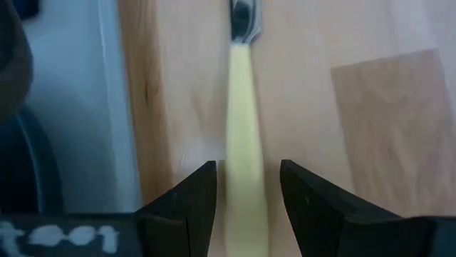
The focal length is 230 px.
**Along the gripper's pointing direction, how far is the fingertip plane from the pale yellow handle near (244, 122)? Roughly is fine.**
0.01m

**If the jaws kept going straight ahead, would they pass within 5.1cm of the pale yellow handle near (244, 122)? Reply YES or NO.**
YES

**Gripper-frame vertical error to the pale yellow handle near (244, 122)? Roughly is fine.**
up 0.02m

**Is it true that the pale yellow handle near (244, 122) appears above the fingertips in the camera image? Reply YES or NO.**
YES

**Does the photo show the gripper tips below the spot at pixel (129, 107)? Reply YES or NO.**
YES

